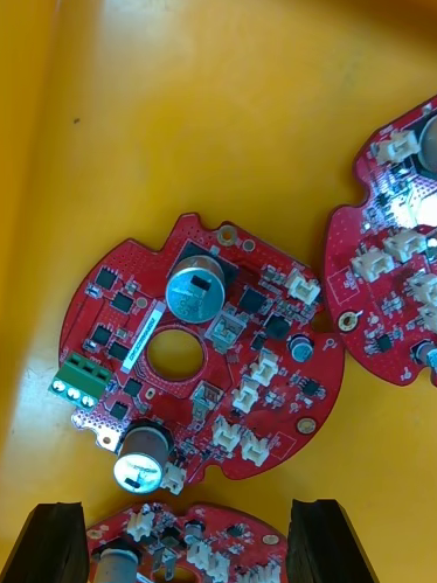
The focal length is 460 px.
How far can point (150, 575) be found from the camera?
0.193 m

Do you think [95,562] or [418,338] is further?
[95,562]

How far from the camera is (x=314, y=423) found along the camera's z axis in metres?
0.155

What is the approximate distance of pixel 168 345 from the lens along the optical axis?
15.2 centimetres

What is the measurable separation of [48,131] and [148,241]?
0.042m

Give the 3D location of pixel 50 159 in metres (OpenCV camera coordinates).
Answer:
(-0.048, -0.038, 0.129)

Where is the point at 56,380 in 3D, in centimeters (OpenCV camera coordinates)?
(-5.0, 2.7, 13.8)

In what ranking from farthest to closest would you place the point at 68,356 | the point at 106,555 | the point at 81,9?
the point at 106,555
the point at 68,356
the point at 81,9

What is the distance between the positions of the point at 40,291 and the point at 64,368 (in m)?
0.026

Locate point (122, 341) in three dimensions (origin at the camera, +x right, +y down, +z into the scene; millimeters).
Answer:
(-32, 16, 148)

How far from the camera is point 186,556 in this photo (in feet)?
0.600

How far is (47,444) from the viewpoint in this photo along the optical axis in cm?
16.7

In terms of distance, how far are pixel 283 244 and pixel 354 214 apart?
0.079 feet

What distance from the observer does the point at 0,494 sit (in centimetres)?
17.5

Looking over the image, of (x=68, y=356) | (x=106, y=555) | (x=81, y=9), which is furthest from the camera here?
(x=106, y=555)

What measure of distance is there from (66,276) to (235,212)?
2.23 inches

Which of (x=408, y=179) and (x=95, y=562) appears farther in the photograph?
(x=95, y=562)

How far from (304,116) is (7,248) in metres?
0.096

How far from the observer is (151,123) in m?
0.128

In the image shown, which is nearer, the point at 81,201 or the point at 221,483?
the point at 81,201

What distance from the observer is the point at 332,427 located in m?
0.176

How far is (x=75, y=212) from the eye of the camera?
0.136 meters

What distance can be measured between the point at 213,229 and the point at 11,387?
0.294 feet
